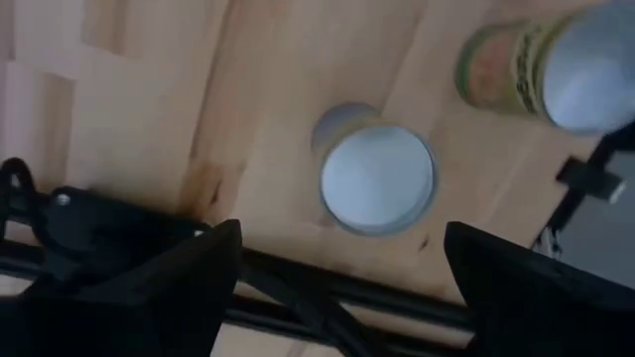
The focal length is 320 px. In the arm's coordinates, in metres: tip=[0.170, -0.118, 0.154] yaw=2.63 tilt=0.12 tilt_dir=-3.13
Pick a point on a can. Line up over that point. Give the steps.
Can: at (373, 155)
Where the gripper would land: (325, 181)
Error right in the image ~ 0.025 m
Error up in the image ~ 0.014 m
Image right, in the arm's axes = (cos(yaw), sin(yaw)) = (cos(2.63), sin(2.63)) = (-0.872, 0.490)
Image up, in the arm's axes = (-sin(yaw), cos(yaw)) = (-0.490, -0.872)
Move = error right * image right + error up * image up = 0.025 * (-0.872, 0.490) + 0.014 * (-0.490, -0.872) = (-0.029, 0.000) m
Goal = tip + move = (0.170, -0.118) + (-0.029, 0.000) = (0.141, -0.118) m
Length of the move = sqrt((-0.029)**2 + 0.000**2) = 0.029 m
Lined up before the move (within 0.02 m)? 0.029 >= 0.02, so no
